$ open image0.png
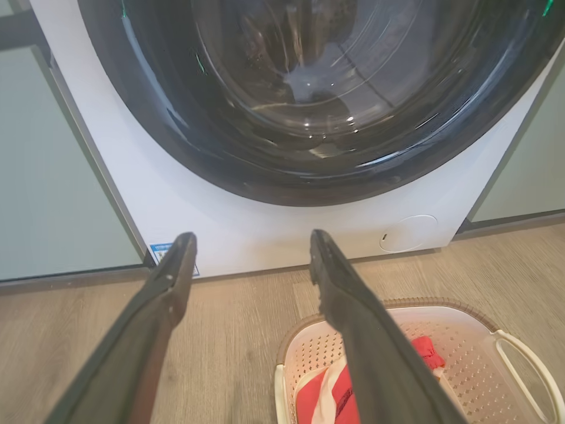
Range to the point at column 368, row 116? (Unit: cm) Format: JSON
{"value_cm": 37.3}
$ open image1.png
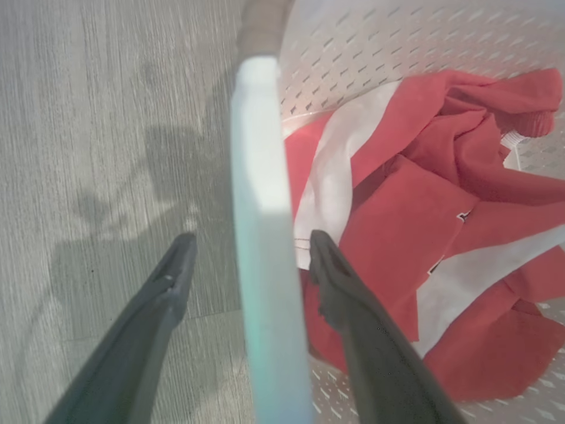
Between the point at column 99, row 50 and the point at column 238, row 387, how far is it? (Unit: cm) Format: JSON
{"value_cm": 26.6}
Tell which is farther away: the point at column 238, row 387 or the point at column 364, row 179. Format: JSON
{"value": "point at column 238, row 387"}
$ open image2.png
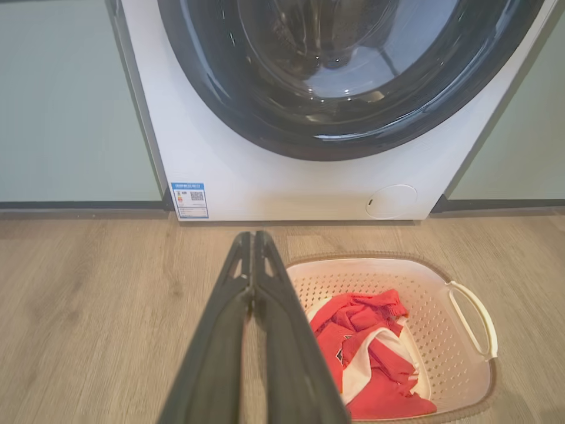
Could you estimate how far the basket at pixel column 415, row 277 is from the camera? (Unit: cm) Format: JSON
{"value_cm": 50.2}
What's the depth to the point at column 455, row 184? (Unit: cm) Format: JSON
{"value_cm": 66.5}
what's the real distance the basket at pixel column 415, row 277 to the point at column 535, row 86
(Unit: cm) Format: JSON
{"value_cm": 39.1}
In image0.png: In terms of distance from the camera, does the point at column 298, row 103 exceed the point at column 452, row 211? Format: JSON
{"value": false}
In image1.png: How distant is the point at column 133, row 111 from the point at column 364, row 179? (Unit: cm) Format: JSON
{"value_cm": 16.5}
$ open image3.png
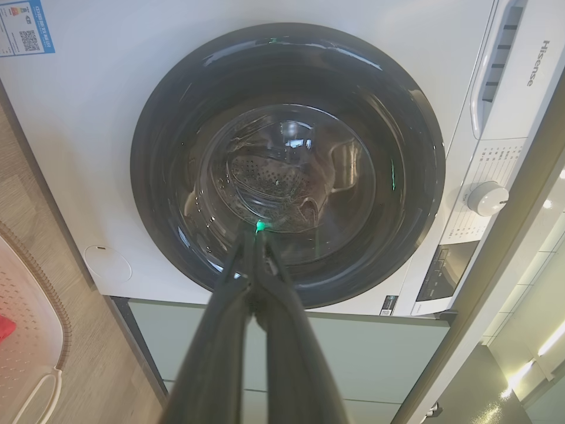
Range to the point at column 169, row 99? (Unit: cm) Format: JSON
{"value_cm": 36.9}
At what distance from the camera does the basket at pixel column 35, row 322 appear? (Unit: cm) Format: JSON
{"value_cm": 41.0}
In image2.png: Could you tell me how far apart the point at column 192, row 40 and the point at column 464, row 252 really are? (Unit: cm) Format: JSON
{"value_cm": 72.0}
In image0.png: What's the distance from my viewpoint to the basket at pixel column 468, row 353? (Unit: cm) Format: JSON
{"value_cm": 41.0}
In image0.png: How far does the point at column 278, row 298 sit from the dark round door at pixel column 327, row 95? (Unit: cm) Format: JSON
{"value_cm": 39.2}
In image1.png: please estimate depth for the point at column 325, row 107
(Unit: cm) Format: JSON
{"value_cm": 19.4}
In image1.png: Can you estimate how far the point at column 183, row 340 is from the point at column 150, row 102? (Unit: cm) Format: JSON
{"value_cm": 17.4}
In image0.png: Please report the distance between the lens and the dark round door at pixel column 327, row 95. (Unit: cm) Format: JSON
{"value_cm": 36.7}
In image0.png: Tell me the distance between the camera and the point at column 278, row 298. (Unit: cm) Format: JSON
{"value_cm": 58.2}
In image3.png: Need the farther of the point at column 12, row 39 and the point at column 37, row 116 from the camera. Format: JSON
{"value": "point at column 37, row 116"}
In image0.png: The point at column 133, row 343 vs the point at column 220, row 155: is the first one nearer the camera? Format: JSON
{"value": true}
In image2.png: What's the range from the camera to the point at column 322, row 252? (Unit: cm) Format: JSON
{"value_cm": 67.0}
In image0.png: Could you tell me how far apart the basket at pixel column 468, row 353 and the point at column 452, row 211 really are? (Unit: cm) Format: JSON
{"value_cm": 24.8}
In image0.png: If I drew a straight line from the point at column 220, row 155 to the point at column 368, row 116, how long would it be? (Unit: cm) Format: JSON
{"value_cm": 19.4}
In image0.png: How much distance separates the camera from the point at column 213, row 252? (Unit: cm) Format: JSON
{"value_cm": 52.4}
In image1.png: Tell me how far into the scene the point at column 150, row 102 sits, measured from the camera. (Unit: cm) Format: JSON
{"value_cm": 19.8}
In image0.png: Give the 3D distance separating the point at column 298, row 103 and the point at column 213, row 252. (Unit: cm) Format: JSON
{"value_cm": 30.1}
